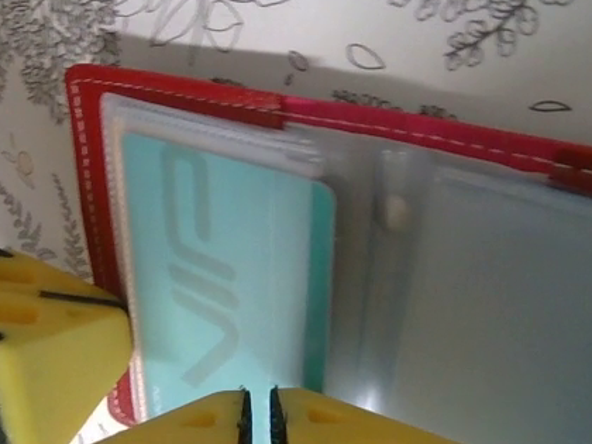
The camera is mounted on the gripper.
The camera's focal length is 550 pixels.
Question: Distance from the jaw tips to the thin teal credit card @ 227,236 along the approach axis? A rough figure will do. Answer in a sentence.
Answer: Measured along the approach axis, the fingertips are short of the thin teal credit card @ 227,236 by 2 cm.

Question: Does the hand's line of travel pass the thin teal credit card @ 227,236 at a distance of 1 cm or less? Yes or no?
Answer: No.

